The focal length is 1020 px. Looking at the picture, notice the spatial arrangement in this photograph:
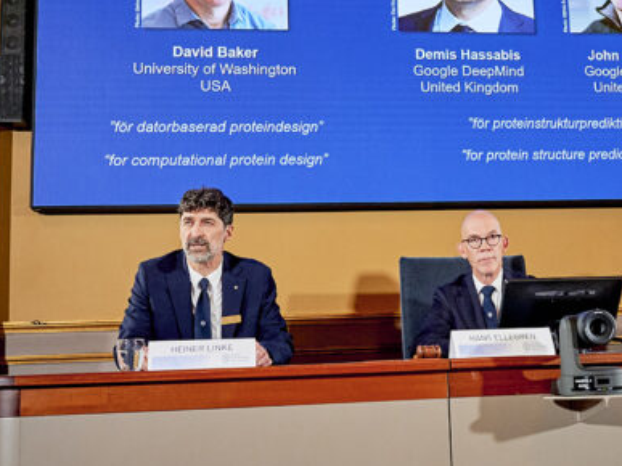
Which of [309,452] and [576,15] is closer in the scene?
[309,452]

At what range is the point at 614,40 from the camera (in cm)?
466

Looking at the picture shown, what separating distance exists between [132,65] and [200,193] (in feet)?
3.88

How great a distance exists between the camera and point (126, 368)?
3.30 metres

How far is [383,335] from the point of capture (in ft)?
15.0

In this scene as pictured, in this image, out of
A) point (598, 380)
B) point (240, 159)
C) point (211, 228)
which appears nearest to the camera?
point (598, 380)

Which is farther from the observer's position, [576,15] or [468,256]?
[576,15]

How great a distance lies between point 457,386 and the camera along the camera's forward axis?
2656 mm

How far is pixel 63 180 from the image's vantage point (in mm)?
4458

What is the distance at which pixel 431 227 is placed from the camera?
4.62 meters

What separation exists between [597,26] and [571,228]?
972mm

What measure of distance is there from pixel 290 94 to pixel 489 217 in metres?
1.31

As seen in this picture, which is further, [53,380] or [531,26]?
[531,26]

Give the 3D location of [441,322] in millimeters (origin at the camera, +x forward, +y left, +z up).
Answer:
(3564, -461, -312)

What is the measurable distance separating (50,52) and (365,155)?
56.6 inches

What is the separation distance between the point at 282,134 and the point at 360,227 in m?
0.55

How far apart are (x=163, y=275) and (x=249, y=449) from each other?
1.16 m

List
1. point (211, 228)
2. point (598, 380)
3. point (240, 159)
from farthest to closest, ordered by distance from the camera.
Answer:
point (240, 159), point (211, 228), point (598, 380)

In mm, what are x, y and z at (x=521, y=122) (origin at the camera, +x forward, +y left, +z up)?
(4590, -971, 507)

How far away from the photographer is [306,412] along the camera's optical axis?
8.60ft

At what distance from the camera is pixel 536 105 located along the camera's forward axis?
460 cm

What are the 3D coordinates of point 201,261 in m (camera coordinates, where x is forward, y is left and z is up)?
(3.57, 0.37, -0.09)

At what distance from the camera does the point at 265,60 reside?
14.9 feet
